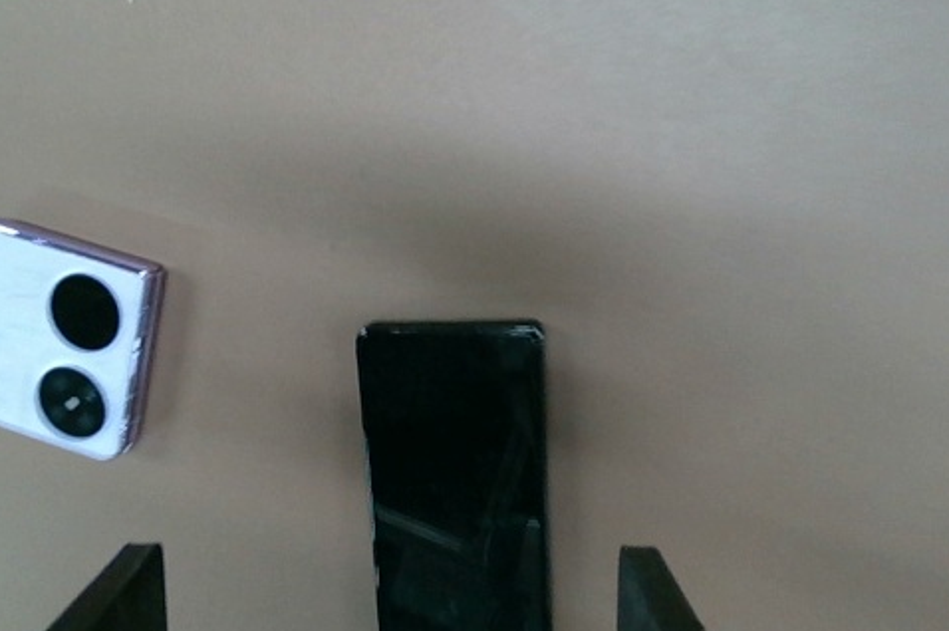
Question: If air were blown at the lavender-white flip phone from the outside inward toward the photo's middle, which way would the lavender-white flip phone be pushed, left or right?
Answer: right

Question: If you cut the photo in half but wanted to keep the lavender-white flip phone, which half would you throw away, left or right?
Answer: right

